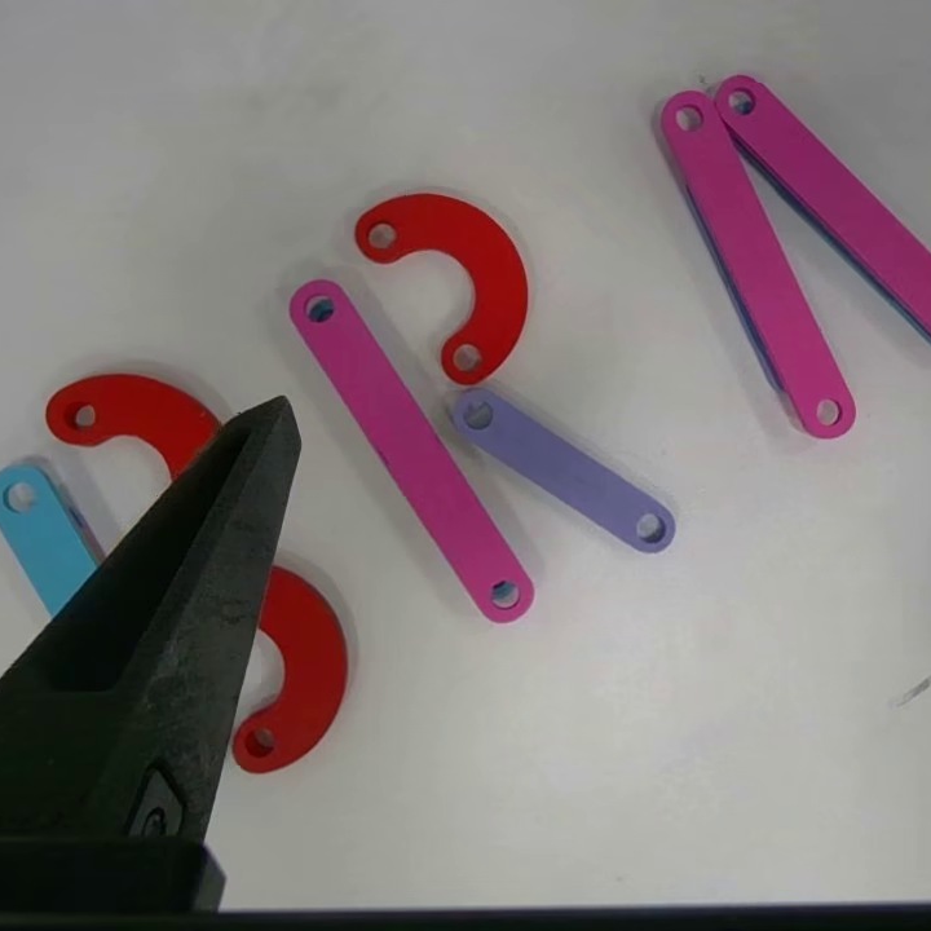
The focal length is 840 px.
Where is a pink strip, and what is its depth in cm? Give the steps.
Location: (327, 321)
Edge pixels: (303, 285), (518, 616)
Size in pixels = sqrt((518 - 303)^2 + (616 - 285)^2) = 395 px
Actual size ≈ 13.1 cm
Distance = focal length * actual size / size in pixels = 840 * 13.1 / 395 = 27.9 cm
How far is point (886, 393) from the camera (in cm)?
30.4
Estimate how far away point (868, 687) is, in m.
0.302
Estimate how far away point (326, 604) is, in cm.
28.1
